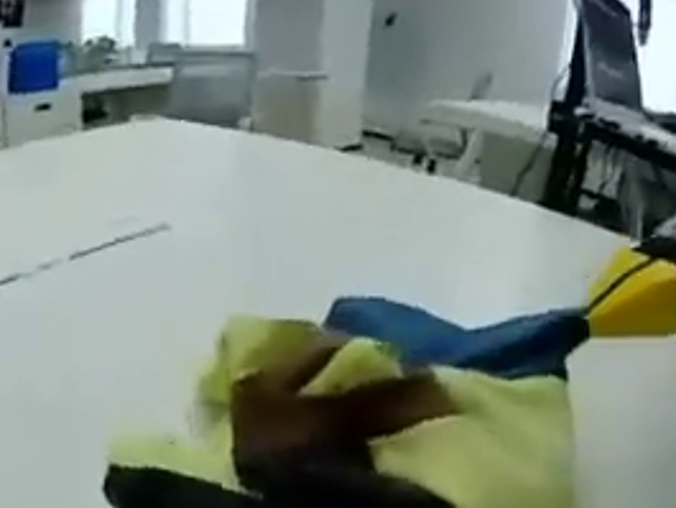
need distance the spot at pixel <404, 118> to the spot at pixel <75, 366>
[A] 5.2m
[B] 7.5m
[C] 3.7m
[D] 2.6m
A
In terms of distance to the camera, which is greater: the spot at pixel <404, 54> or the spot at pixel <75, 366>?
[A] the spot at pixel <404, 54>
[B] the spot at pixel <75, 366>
A
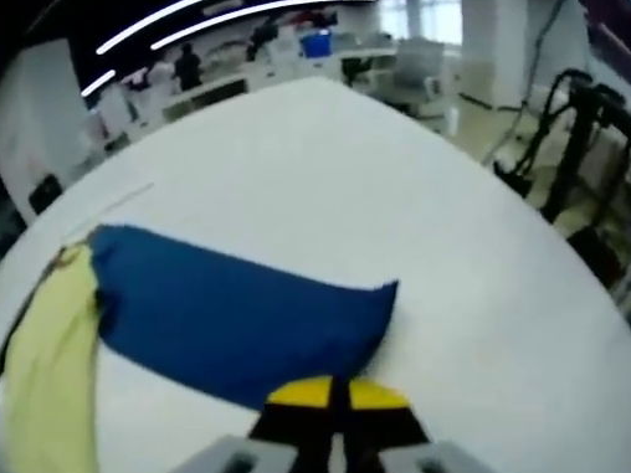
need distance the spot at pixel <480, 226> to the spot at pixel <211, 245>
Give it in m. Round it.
0.2m
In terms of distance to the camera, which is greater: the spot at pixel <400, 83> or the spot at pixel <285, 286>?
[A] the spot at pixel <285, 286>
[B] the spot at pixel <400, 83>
B
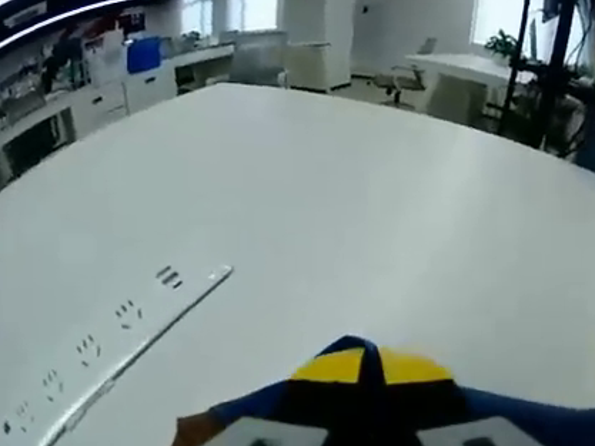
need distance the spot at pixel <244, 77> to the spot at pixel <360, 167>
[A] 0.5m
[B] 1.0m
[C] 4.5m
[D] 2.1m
D
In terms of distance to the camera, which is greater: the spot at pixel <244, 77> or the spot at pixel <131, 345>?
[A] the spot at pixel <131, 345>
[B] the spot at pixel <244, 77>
B
